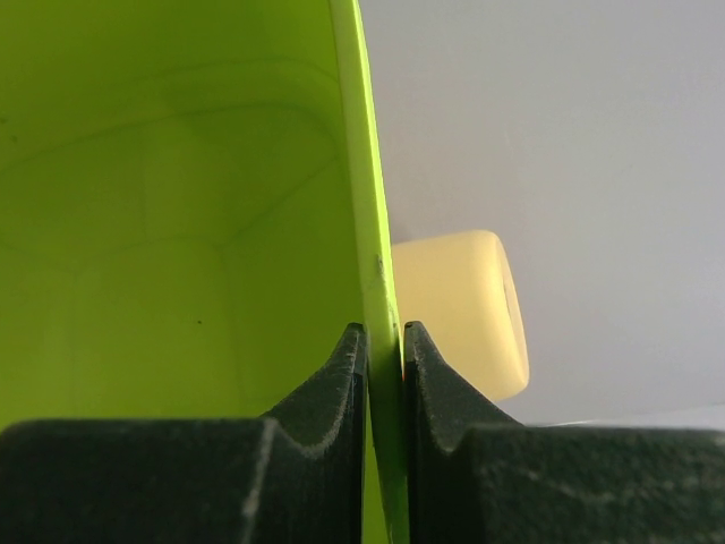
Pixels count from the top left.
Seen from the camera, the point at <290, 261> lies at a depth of 22 centimeters.
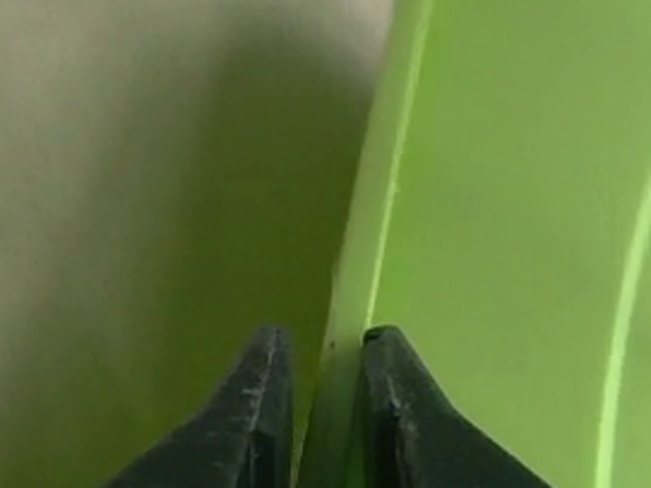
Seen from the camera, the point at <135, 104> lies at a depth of 25 centimeters.
